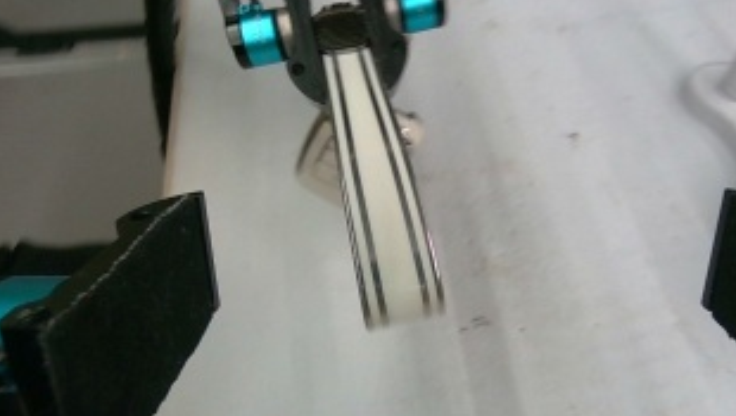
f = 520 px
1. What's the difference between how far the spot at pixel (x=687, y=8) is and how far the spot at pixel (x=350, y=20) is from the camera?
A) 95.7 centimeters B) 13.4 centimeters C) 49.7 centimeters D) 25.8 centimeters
D
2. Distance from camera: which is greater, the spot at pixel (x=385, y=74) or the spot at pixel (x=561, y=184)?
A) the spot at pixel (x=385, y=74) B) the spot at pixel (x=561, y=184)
B
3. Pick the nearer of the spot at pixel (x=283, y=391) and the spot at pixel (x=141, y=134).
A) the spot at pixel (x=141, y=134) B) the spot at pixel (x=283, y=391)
B
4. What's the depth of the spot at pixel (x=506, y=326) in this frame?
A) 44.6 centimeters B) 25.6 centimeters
B
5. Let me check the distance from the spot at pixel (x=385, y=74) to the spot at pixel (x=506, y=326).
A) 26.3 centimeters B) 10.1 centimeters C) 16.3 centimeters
C
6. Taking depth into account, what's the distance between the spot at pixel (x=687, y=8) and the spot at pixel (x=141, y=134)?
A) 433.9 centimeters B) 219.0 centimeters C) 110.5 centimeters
C
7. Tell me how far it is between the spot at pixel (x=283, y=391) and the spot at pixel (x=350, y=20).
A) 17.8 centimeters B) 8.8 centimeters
A
